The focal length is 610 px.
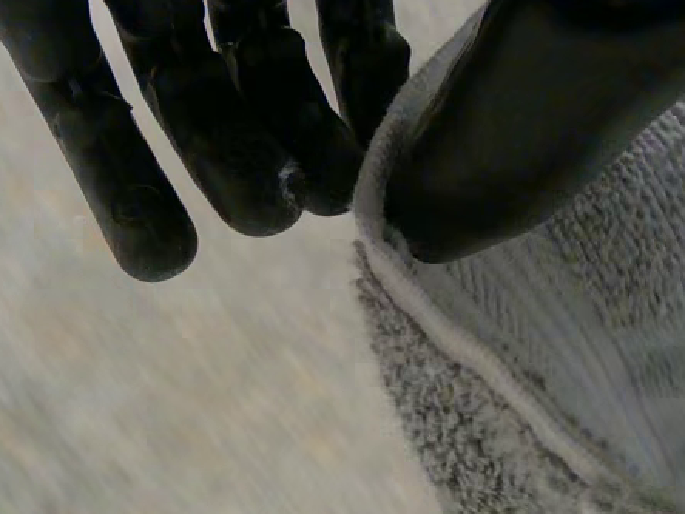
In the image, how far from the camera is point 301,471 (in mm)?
575

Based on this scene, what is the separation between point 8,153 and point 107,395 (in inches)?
9.70

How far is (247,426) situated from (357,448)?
10.8cm

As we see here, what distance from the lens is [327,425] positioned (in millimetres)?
584

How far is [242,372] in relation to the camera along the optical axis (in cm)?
57.6

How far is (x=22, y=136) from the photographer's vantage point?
1.861 feet

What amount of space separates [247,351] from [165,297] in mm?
93

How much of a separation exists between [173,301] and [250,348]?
8.6 centimetres

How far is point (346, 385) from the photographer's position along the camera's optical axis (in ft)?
1.940

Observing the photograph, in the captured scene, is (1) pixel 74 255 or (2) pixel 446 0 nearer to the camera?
(1) pixel 74 255

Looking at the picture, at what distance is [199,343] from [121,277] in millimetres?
97

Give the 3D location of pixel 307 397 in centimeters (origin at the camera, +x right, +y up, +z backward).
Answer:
(-3.4, -13.6, -58.4)

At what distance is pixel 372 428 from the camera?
0.591 meters

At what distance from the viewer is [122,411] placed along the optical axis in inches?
21.82

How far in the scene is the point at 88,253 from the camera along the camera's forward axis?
56.5cm

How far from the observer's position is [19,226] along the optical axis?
0.558 meters

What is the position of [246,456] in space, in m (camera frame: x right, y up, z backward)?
(-0.091, -0.189, -0.568)

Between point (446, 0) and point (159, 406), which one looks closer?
point (159, 406)

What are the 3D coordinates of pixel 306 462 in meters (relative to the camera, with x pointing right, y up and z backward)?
(-0.035, -0.197, -0.577)
